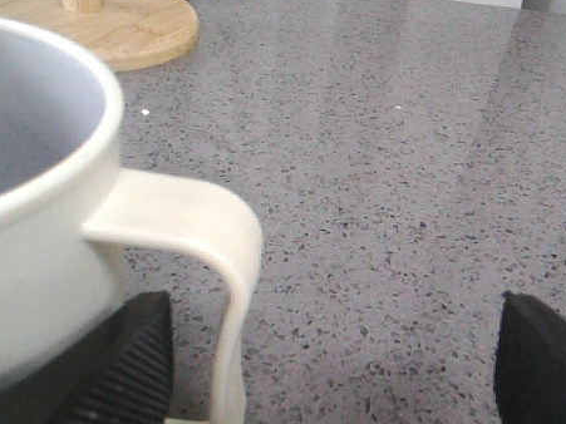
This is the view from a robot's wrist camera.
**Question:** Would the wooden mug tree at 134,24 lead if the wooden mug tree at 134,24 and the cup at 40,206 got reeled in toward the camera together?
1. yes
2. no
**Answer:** 2

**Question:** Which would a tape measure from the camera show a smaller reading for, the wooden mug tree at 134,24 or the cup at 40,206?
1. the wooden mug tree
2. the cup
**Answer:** 2

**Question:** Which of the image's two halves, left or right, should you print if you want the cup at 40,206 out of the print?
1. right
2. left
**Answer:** 1

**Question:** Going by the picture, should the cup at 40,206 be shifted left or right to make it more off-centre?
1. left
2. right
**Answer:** 1

